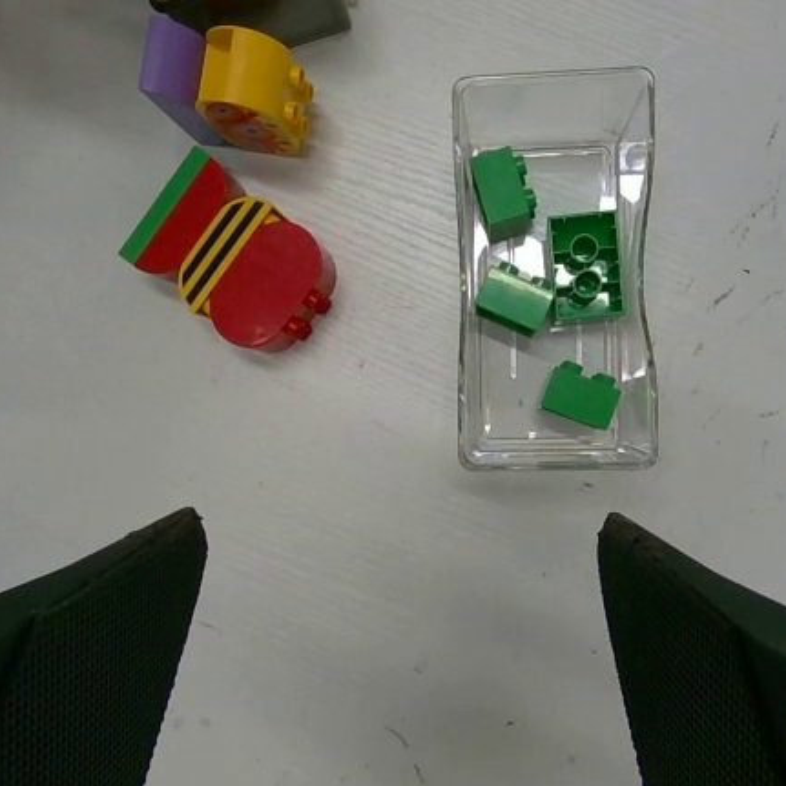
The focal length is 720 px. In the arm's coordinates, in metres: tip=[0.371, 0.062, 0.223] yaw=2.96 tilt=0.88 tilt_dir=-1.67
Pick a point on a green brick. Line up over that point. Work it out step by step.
Green brick: at (584, 400)
Going straight down, the gripper lands at: (457, 476)
Offset right in the image ≈ 0.059 m
Offset up in the image ≈ 0.037 m
Image right, in the arm's axes = (cos(yaw), sin(yaw)) = (cos(2.96), sin(2.96)) = (-0.984, 0.181)
Image up, in the arm's axes = (-sin(yaw), cos(yaw)) = (-0.181, -0.984)
Move = offset right × image right + offset up × image up = 0.059 × (-0.984, 0.181) + 0.037 × (-0.181, -0.984) = (-0.065, -0.026) m
Target = tip + move = (0.371, 0.062) + (-0.065, -0.026) = (0.306, 0.036) m
Distance to move = √((-0.065)² + (-0.026)²) = 0.070 m
Lined up to begin with (within 0.02 m)? 0.070 ≥ 0.02, so no
